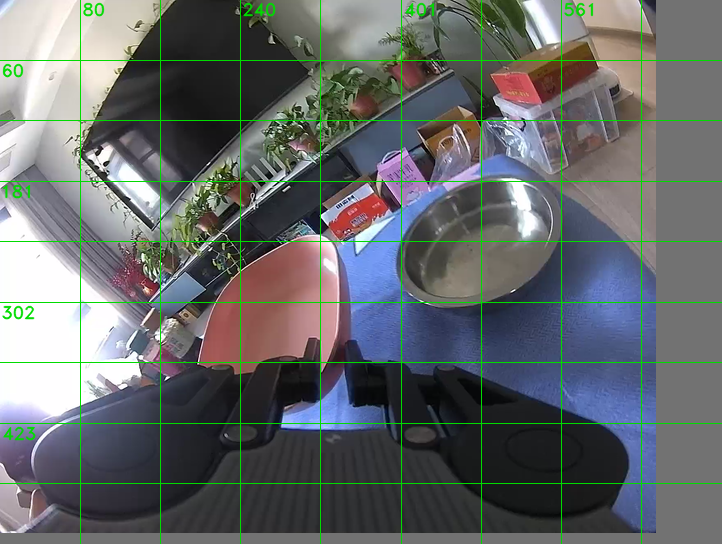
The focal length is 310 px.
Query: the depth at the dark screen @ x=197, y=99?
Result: approx. 124.7 centimetres
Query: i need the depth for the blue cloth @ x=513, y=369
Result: approx. 11.7 centimetres
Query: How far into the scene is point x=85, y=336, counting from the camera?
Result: approx. 174.0 centimetres
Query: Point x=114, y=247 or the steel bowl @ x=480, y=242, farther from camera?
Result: point x=114, y=247
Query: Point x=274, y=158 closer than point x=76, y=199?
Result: yep
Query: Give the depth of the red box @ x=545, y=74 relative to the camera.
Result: approx. 56.7 centimetres
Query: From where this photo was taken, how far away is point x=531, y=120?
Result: approx. 66.8 centimetres
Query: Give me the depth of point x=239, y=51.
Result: approx. 109.7 centimetres
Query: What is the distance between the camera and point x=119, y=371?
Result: approx. 105.6 centimetres
